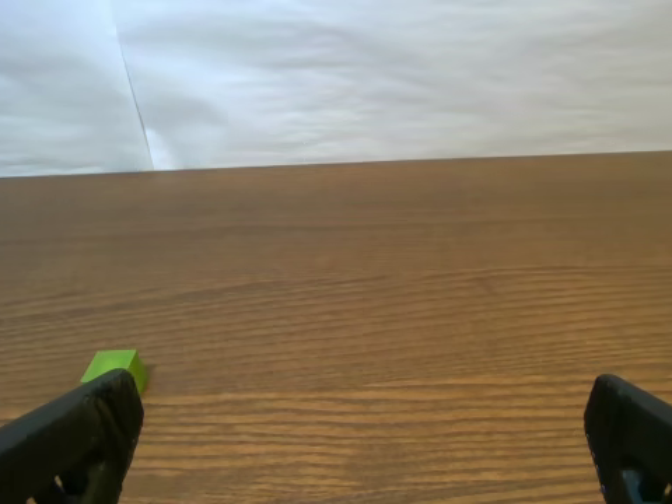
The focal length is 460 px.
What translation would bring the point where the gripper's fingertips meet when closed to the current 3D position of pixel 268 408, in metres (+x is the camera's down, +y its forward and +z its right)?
(0.071, 0.203, -0.050)

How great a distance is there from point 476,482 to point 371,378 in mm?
95

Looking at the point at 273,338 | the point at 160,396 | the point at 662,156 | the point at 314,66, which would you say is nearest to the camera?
the point at 160,396

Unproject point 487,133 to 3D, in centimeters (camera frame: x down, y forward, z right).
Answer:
(-16.1, 61.5, 20.7)

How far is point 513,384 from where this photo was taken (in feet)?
0.996

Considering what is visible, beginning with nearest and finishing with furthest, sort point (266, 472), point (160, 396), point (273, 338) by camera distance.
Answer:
point (266, 472) → point (160, 396) → point (273, 338)

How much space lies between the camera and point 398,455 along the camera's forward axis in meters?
0.266

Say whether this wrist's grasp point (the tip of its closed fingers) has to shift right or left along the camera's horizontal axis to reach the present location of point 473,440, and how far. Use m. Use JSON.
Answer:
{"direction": "right", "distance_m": 0.078}

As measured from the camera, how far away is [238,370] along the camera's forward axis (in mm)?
330

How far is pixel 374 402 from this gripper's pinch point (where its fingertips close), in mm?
212

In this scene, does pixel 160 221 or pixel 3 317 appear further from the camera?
pixel 160 221

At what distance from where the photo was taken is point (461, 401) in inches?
11.64

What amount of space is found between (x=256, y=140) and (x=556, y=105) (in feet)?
1.315

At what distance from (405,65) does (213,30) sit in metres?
0.232

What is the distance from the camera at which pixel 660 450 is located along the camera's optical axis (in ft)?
0.235

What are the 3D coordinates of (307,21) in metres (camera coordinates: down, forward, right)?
(-0.269, 0.540, -0.033)

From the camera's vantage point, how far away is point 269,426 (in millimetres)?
289

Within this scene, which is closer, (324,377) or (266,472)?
(266,472)

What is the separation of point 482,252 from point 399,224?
3.70 inches

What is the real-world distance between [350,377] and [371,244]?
0.171 meters

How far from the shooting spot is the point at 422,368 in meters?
0.320

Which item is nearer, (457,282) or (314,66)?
(457,282)

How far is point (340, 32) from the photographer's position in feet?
1.792

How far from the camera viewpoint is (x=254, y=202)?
54.7 centimetres

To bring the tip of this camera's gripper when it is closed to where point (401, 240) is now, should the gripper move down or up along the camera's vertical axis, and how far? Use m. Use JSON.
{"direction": "up", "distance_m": 0.043}

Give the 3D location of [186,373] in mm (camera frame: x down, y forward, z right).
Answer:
(86, 331, -106)

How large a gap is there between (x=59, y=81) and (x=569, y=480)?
0.664 meters
